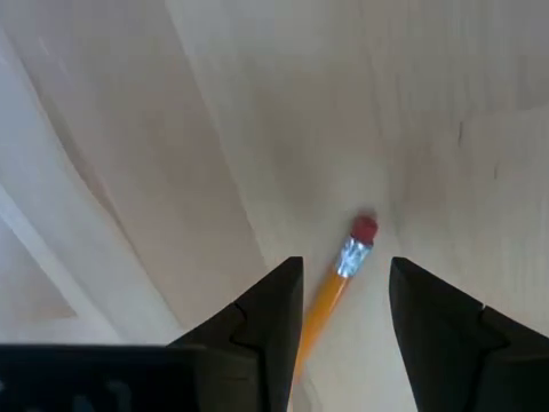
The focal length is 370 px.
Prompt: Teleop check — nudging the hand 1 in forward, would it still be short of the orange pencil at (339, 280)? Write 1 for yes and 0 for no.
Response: 0

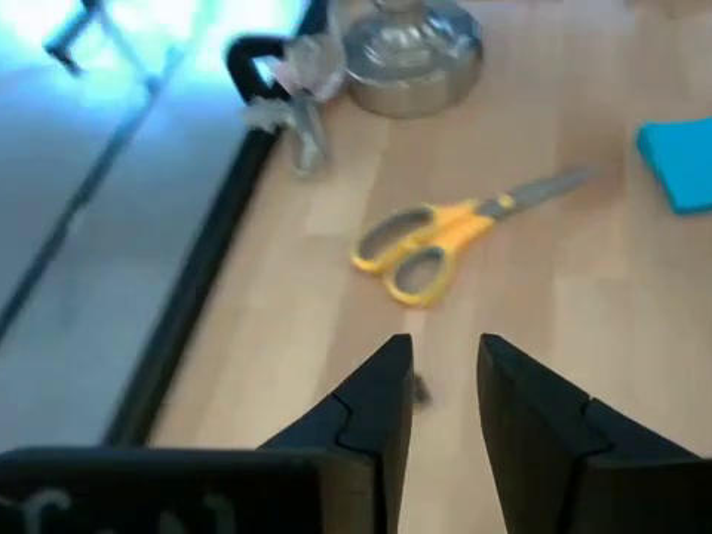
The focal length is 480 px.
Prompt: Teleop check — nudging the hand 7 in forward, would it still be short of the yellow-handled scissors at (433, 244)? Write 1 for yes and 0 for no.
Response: 1

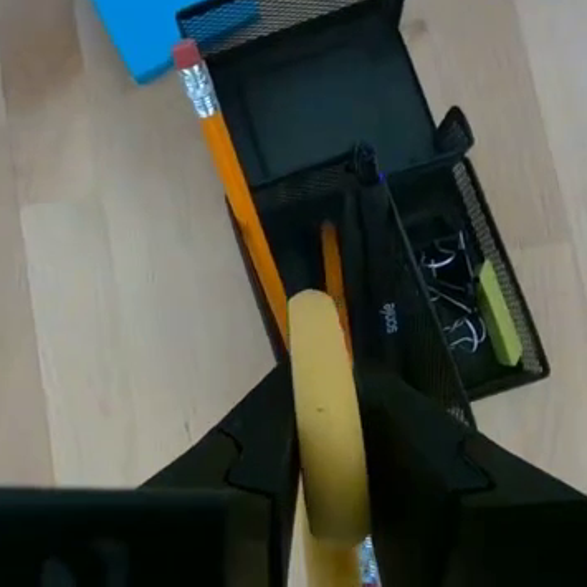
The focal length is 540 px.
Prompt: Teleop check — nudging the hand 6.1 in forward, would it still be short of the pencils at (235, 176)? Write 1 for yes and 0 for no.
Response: 0

